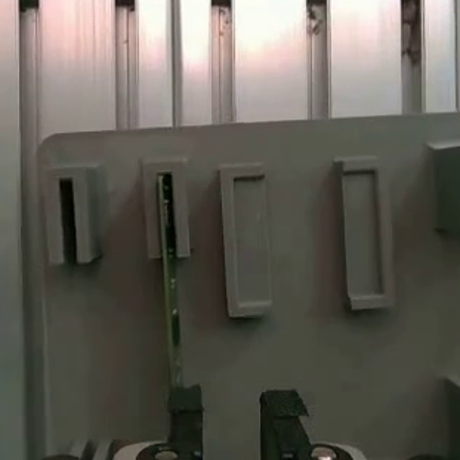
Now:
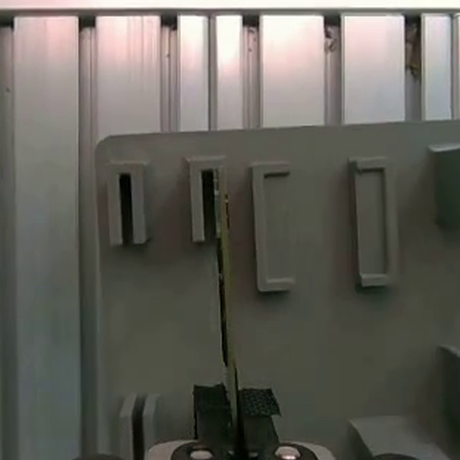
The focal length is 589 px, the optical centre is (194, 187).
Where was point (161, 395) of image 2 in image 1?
[116, 439]
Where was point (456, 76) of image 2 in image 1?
out of view
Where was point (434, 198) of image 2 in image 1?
[435, 205]
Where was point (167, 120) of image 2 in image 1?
[125, 115]
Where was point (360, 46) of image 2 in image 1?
[349, 28]
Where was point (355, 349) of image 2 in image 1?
[345, 382]
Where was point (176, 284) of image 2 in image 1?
[134, 308]
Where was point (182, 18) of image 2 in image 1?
out of view
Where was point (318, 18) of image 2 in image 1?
out of view
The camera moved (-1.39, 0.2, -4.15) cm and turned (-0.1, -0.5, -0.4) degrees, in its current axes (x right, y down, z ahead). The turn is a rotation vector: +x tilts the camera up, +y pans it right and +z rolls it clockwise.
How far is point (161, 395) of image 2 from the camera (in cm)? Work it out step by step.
In image 1: (116, 439)
Lens distortion: small
Corrected for the turn = (116, 439) rotated by (0.1, 0.5, 0.4) degrees = (120, 437)
Parallax in y = 437 − 395 = 42 px
Pixels from centre = 437 − 187 = 250 px
Depth = (focal length × move down − pixels from centre × move ahead) ÷ parallax = (589 × 0.2 − 250 × (-4.15)) ÷ 42 = (117.8 − (-1037.5)) ÷ 42 = 1155.3 ÷ 42 = 27.5 cm
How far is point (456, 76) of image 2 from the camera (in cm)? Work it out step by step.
In image 1: out of view, so can't triangulate
Estimated depth ≈ 28.6 cm
